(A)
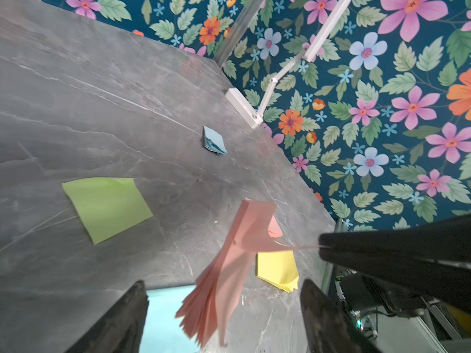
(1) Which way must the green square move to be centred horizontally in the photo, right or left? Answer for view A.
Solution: right
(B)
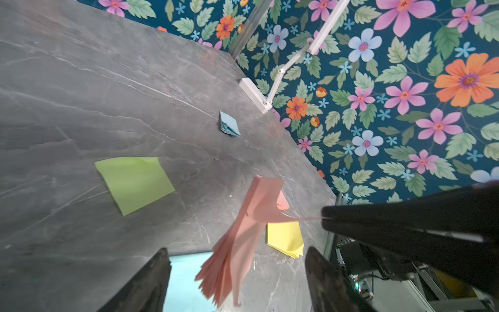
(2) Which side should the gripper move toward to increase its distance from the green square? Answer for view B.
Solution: right
